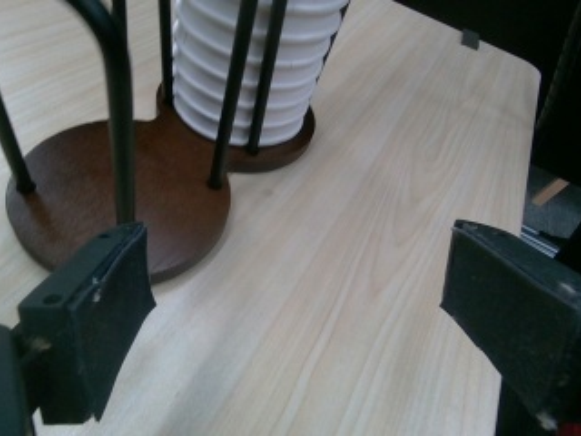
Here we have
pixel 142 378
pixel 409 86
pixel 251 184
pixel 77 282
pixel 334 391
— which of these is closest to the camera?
pixel 77 282

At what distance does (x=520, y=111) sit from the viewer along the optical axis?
396mm

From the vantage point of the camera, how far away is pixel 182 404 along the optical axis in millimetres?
151

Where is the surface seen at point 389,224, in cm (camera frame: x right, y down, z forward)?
(6.0, 0.4, 24.7)

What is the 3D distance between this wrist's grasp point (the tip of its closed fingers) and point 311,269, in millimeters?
98

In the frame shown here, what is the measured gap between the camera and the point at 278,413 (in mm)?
160

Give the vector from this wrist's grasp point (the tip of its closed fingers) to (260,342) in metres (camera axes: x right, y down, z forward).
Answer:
(-0.014, 0.048, 0.063)

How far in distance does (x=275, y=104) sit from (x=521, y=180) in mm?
216

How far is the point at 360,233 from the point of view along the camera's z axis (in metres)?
0.236

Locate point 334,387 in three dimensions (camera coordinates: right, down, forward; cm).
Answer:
(1.9, 7.4, 17.4)

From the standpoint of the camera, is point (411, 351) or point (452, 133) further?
point (452, 133)

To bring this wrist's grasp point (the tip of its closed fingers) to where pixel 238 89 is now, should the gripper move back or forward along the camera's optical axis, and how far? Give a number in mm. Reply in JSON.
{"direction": "forward", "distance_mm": 53}

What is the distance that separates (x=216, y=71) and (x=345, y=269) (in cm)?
12.4

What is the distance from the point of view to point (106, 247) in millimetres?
81

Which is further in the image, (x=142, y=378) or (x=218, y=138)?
(x=218, y=138)

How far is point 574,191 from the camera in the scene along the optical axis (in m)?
1.587

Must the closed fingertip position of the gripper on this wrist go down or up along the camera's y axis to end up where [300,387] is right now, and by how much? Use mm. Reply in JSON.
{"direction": "down", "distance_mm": 65}

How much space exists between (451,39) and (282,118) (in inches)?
13.24

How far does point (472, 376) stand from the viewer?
19.7cm

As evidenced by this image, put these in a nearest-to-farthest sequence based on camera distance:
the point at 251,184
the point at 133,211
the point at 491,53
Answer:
1. the point at 133,211
2. the point at 251,184
3. the point at 491,53

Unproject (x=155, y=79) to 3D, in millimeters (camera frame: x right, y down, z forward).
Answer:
(-97, -99, 274)

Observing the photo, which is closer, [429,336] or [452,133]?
[429,336]

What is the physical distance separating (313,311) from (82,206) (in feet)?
0.400

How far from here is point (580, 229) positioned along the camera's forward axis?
442 mm

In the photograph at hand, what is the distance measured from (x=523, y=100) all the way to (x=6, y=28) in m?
0.463

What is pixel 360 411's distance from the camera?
0.560ft

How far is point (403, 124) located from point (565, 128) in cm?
121.9
